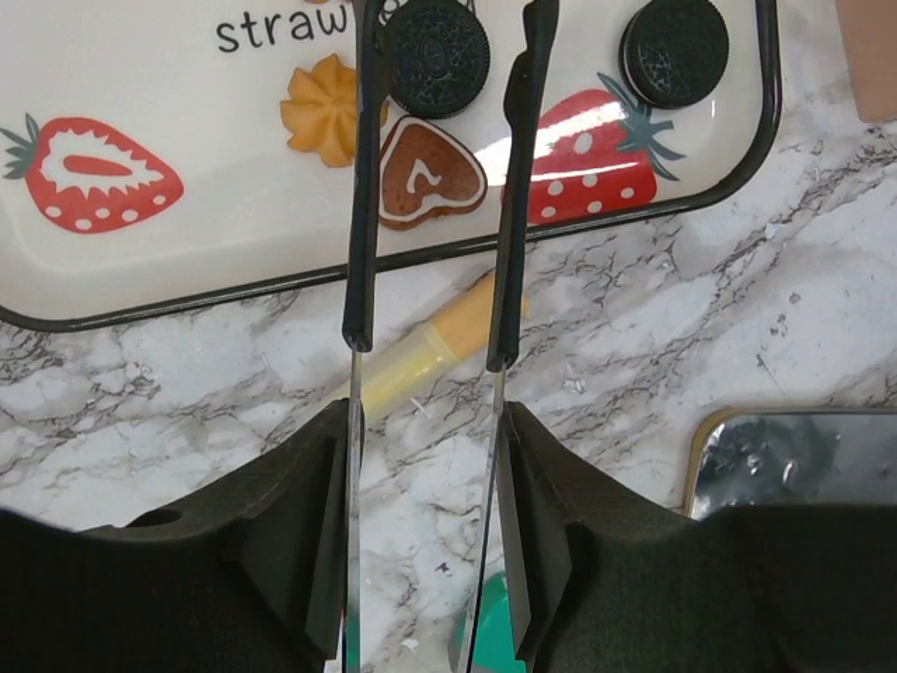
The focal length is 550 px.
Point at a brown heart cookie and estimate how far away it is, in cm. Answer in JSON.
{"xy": [416, 170], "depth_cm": 22.8}
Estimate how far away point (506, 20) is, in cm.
23.1
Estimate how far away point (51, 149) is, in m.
0.221
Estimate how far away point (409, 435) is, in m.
0.265
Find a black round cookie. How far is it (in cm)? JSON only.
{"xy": [436, 58], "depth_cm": 22.1}
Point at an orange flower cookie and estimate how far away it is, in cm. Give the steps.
Pixel: (318, 108)
Edges: (318, 62), (318, 153)
Size in the image = 153 - 62 = 91 px
True size ≈ 3.6 cm
Distance = focal length * true size / size in the image = 550 * 3.6 / 91 = 21.8 cm
